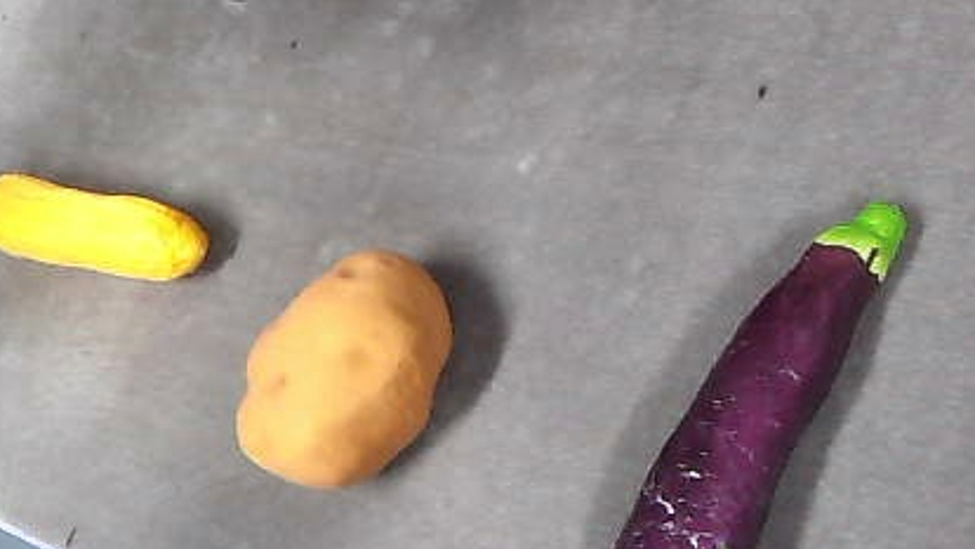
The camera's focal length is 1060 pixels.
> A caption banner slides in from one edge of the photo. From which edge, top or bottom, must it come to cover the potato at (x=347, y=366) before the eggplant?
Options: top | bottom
top
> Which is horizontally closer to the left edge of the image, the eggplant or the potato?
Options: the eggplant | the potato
the potato
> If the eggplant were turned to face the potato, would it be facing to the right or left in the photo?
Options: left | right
left
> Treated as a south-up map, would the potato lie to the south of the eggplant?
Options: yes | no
yes
